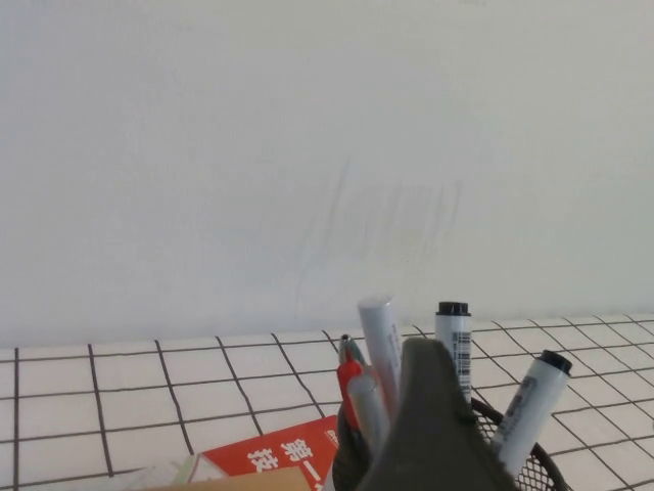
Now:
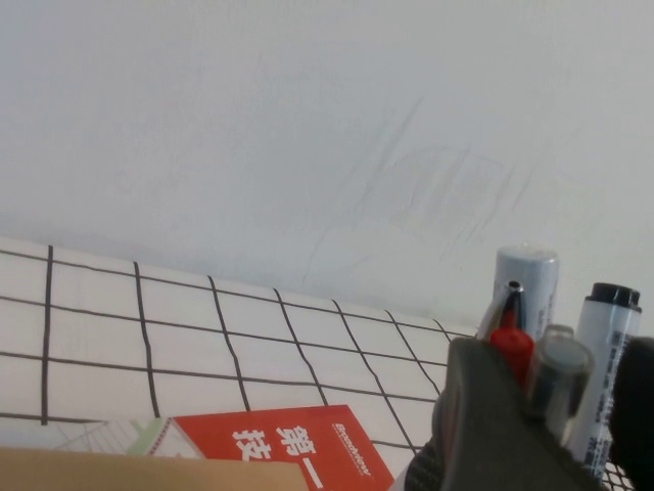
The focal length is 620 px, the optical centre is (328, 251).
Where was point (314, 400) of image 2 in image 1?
[312, 416]
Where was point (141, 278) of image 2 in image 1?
[163, 352]
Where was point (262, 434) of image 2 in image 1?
[269, 450]
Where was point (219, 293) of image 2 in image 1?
[226, 348]
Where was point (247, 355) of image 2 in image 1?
[256, 393]
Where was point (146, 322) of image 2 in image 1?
[173, 386]
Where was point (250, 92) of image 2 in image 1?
[212, 191]
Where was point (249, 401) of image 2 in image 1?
[261, 428]
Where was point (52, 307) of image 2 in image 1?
[100, 391]
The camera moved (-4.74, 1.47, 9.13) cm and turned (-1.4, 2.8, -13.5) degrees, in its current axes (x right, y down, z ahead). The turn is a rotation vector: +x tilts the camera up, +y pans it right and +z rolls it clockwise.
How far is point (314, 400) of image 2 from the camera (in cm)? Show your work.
Same point in image 1: (312, 416)
Lens distortion: small
Without the rotation = (312, 416) rotated by (1.4, -2.8, 13.5) degrees = (246, 389)
Disparity in x = 246 - 314 = -68 px
Pixels from centre = 246 - 328 = -82 px
Depth = (focal length * move right - pixels from centre * move ahead) / disparity = (620 * (-4.74) - (-82) * 9.13) / (-68) = (-2938.8 - (-748.66)) / (-68) = -2190.14 / (-68) = 32.2 cm
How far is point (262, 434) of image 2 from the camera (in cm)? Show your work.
Same point in image 1: (269, 450)
Lens distortion: small
Without the rotation = (269, 450) rotated by (1.4, -2.8, 13.5) degrees = (196, 412)
Disparity in x = 196 - 262 = -66 px
Pixels from centre = 196 - 328 = -132 px
Depth = (focal length * move right - pixels from centre * move ahead) / disparity = (620 * (-4.74) - (-132) * 9.13) / (-66) = (-2938.8 - (-1205.16)) / (-66) = -1733.64 / (-66) = 26.3 cm
